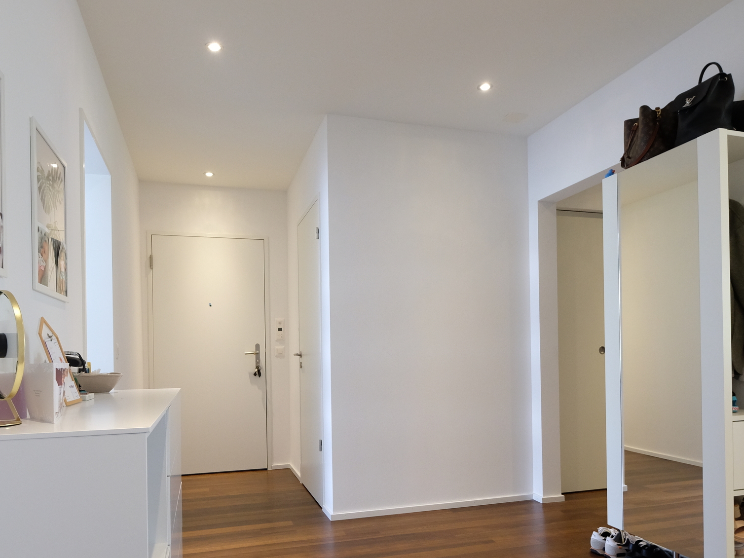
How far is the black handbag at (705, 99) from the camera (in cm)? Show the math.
Endpoints: (717, 63), (673, 145)
Real span ≈ 37.4 cm
Span in the image = √((717 - 673)² + (145 - 63)²) = 93 px
Focal length ≈ 530 px
Distance = focal length × real span / span in the image = 530 × 37.4 / 93 = 213.1 cm
